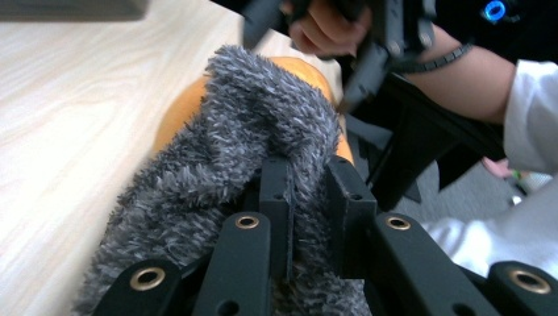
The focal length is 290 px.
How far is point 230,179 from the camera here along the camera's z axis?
0.266ft

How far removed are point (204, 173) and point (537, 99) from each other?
0.420m

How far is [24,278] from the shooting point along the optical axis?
0.142m

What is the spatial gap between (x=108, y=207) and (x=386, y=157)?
0.432 metres

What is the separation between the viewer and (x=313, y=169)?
0.082m

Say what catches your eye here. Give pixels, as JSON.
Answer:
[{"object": "orange toy", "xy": [179, 111]}]

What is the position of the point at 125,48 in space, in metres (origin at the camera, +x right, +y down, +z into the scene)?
(-0.162, -0.116, 0.300)

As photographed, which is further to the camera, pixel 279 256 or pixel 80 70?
pixel 80 70

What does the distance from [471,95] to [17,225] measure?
45.2 centimetres

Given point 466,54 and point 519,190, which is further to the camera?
point 519,190

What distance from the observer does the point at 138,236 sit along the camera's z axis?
0.082m

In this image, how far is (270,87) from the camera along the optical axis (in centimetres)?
8.6

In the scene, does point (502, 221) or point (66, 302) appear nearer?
point (66, 302)

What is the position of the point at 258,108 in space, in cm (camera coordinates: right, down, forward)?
(-0.6, -1.5, 8.5)

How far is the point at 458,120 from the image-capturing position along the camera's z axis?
1.310ft

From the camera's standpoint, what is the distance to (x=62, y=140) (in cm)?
20.1

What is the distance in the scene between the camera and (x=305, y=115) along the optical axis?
83mm

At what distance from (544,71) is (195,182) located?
1.431 feet
